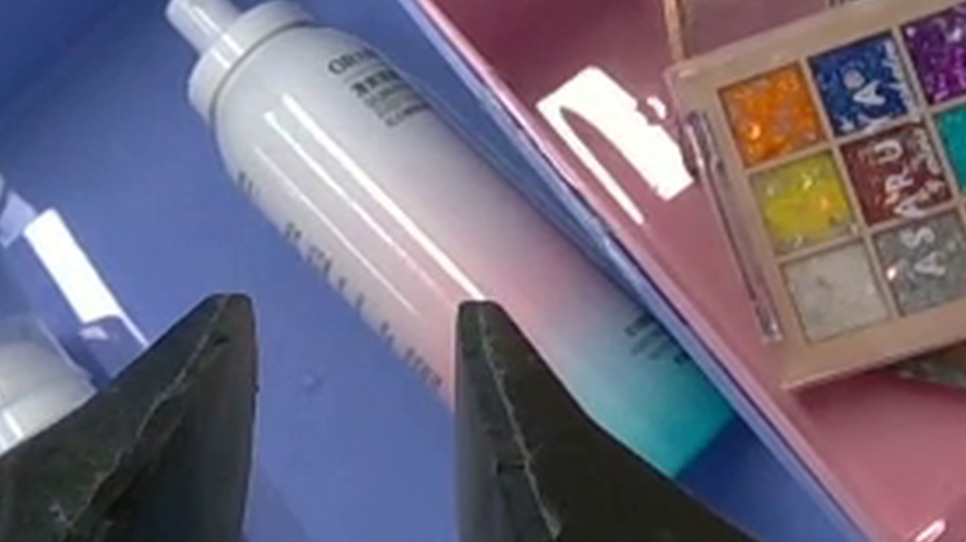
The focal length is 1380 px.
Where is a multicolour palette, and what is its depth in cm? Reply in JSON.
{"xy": [887, 141], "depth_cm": 27.4}
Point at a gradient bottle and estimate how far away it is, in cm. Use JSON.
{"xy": [376, 187], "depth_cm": 29.1}
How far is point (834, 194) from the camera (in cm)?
27.6
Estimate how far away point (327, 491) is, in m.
0.33
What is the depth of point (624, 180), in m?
0.32
